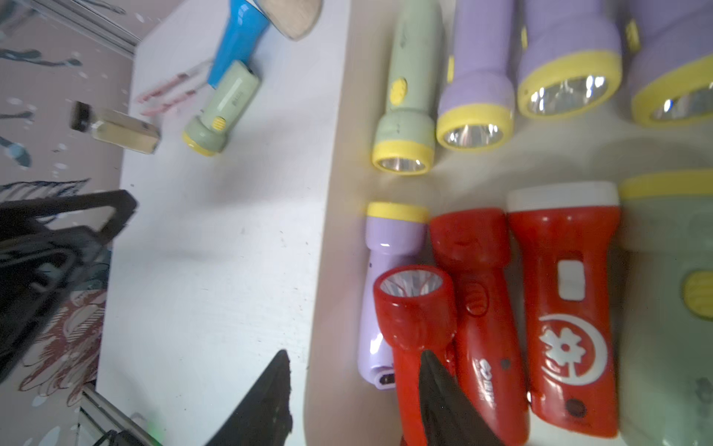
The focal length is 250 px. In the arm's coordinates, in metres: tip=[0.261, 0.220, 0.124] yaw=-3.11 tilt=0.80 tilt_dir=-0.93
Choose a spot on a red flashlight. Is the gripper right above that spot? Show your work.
Red flashlight: pixel (414, 301)
Spot straight below the gripper: (400, 334)
Gap right in the image ~ 0.010 m
Gap up in the image ~ 0.018 m
Image right, in the arm's axes = (cos(yaw), sin(yaw)) = (cos(-3.11), sin(-3.11)) = (-1.000, -0.032)
Image up, in the arm's axes = (-sin(yaw), cos(yaw)) = (0.032, -1.000)
Move = gap right * image right + gap up * image up = 0.010 * (-1.000, -0.032) + 0.018 * (0.032, -1.000) = (-0.009, -0.018) m
New position = tip + move = (0.261, 0.220) + (-0.009, -0.018) = (0.252, 0.202) m
Distance to move = sqrt((-0.009)**2 + (-0.018)**2) = 0.02012 m
Lined up (within 0.02 m)? 0.02012 >= 0.02, so no
